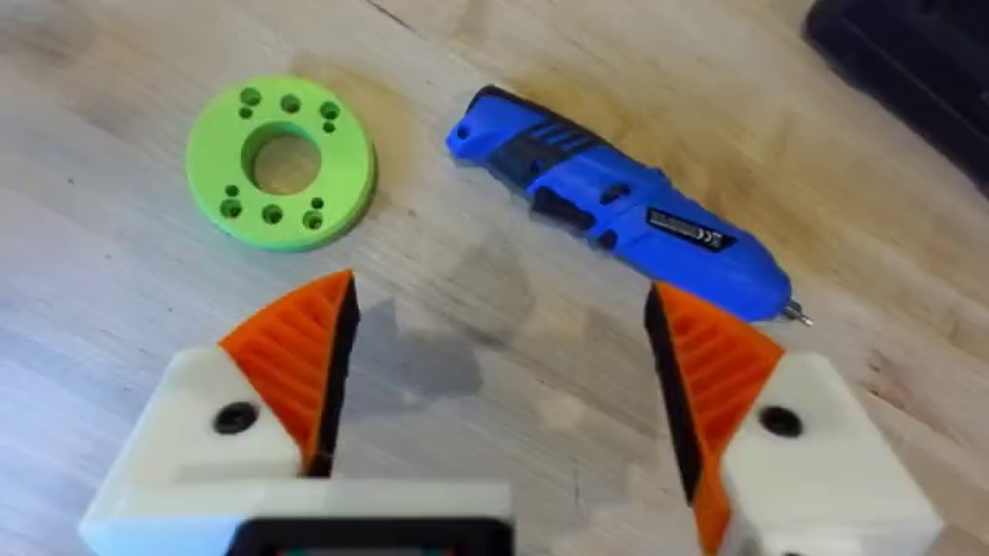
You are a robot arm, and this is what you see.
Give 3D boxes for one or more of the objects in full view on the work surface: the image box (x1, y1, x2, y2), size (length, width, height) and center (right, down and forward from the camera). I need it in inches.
1. green plastic ring: [185, 77, 376, 250], [3.5, 3.4, 0.8], [-4.3, -2.2, 11.5] in
2. blue electric screwdriver: [447, 85, 811, 324], [8.1, 1.8, 1.9], [2.8, -1.2, 12.1] in

